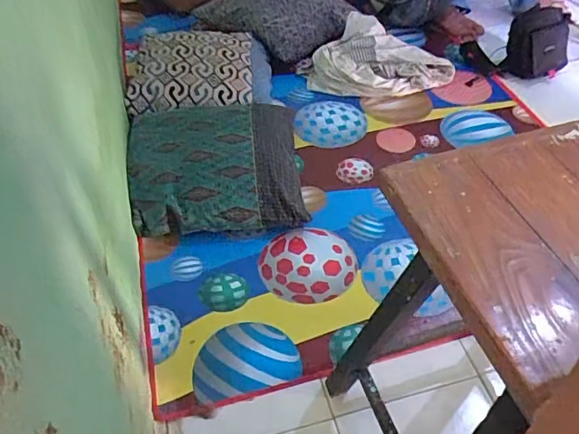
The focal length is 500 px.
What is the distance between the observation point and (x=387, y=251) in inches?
45.72

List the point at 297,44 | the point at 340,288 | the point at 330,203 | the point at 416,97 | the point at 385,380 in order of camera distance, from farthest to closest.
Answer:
the point at 297,44 → the point at 416,97 → the point at 330,203 → the point at 340,288 → the point at 385,380

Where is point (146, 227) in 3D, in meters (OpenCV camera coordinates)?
(-0.338, 0.025, 1.177)

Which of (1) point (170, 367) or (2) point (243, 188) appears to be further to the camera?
(2) point (243, 188)

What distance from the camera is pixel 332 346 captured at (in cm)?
99.1

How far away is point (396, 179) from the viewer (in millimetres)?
551

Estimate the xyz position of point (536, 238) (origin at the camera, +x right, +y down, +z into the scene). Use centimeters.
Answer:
(24.7, 2.1, 49.9)

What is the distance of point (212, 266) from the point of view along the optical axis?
3.721ft

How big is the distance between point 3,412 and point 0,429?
1.1cm

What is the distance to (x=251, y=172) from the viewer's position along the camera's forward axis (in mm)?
1193

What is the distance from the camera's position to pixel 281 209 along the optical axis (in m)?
1.184

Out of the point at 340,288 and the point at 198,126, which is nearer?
the point at 340,288

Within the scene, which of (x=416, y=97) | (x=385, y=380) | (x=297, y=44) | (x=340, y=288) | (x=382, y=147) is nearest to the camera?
(x=385, y=380)

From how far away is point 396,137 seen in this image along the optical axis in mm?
1424

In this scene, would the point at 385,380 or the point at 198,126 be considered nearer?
the point at 385,380

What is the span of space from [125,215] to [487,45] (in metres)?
1.367

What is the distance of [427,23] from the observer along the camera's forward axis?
176.2 cm

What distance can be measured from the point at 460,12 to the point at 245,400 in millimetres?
1613

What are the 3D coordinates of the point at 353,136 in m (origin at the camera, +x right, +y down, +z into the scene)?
(0.182, -0.229, 1.427)

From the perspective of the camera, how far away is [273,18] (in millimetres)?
1672

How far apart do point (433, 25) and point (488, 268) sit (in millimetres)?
1533

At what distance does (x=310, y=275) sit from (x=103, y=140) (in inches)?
23.79

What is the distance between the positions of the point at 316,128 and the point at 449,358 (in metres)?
0.773
